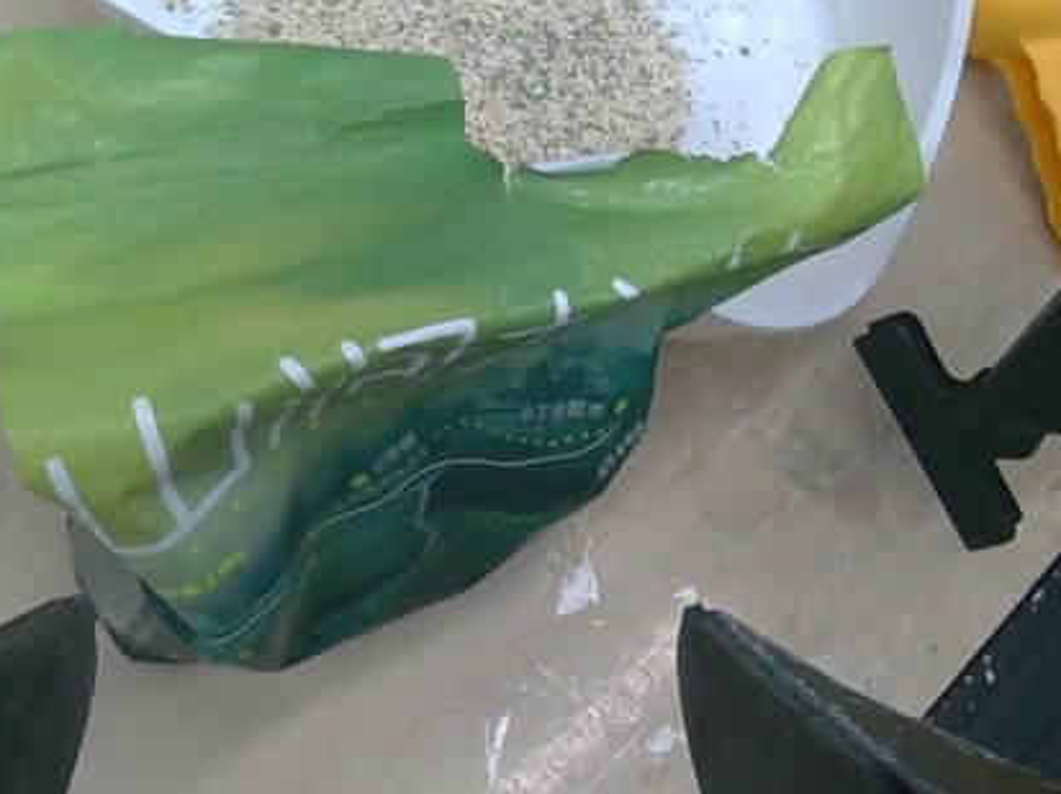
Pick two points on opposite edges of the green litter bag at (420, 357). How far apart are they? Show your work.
Actual size: about 16.5 cm
Opposite edges: (413, 607), (429, 60)
Apparent size = sqrt((429 - 413)^2 + (607 - 60)^2) = 547 px
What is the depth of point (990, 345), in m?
0.484
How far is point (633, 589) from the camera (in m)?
0.414
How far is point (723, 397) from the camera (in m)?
0.446
